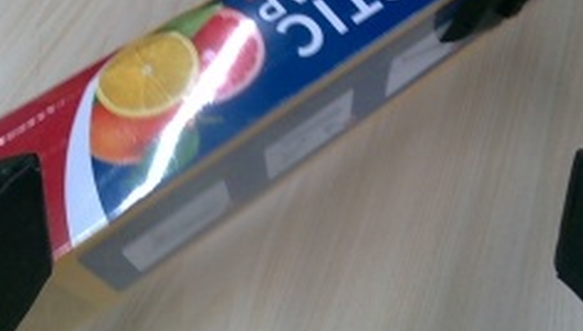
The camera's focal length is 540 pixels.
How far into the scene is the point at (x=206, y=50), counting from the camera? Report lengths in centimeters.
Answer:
15.6
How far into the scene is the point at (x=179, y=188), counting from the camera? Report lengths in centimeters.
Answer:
15.0
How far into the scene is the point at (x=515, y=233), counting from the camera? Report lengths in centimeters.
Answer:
28.4
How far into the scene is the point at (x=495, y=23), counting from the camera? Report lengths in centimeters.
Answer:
19.7
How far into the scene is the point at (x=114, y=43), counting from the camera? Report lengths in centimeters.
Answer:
32.3
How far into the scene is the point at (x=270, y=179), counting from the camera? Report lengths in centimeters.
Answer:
18.8
